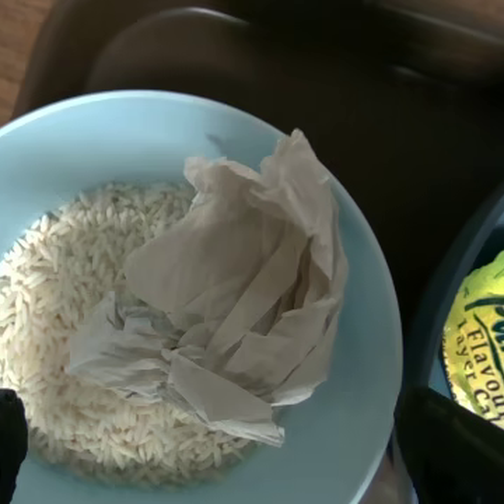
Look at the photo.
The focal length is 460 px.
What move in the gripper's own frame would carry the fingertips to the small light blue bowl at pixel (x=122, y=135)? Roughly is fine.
Left 0.02 meters / up 0.05 meters / forward 0.05 meters.
